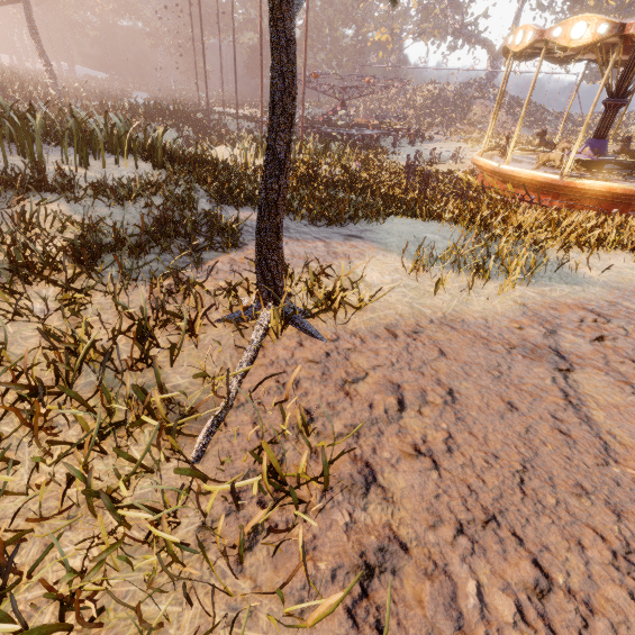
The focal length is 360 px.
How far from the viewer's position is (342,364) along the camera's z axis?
3063 millimetres

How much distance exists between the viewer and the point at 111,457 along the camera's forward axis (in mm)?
1978

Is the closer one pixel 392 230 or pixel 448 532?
pixel 448 532

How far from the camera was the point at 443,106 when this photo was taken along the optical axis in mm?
50395

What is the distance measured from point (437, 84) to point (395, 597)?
216 feet

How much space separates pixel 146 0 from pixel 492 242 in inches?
4140

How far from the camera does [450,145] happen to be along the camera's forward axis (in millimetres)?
29787

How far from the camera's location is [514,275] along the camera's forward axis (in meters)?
4.99

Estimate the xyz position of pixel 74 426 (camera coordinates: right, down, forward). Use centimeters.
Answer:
(-148, 67, 211)

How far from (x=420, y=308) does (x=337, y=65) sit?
89188mm

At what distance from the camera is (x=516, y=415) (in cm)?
274

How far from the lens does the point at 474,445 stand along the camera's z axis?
8.07 ft

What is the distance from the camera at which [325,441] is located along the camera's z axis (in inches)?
92.2

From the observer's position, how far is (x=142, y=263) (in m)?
4.16

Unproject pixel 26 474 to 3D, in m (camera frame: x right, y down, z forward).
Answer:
(-1.53, 0.83, 1.79)

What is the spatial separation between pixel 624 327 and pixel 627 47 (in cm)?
1536

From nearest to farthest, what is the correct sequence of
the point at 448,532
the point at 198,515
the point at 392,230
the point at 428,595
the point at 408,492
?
the point at 428,595 < the point at 198,515 < the point at 448,532 < the point at 408,492 < the point at 392,230

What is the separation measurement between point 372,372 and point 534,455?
1.24 m

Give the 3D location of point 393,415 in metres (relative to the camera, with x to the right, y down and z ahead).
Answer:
(0.55, 0.72, 2.62)

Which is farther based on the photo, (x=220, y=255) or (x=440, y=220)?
(x=440, y=220)

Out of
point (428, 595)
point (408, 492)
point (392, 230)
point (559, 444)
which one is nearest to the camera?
point (428, 595)

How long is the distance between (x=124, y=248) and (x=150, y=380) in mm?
1907

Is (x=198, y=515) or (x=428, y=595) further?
(x=198, y=515)
